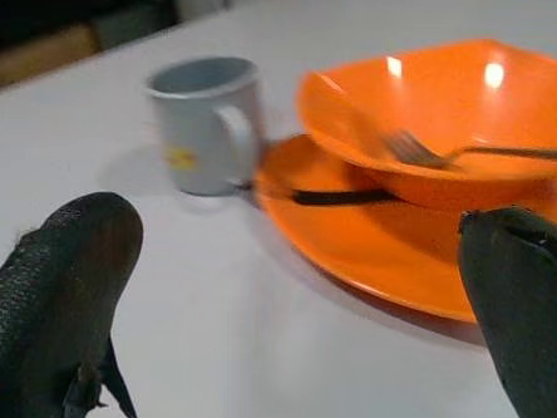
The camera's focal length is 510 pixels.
What's the physical length of the mug? Give it in inches.
Roughly 4.1 inches
how wide the mug is? Give it in inches.
Roughly 2.9 inches
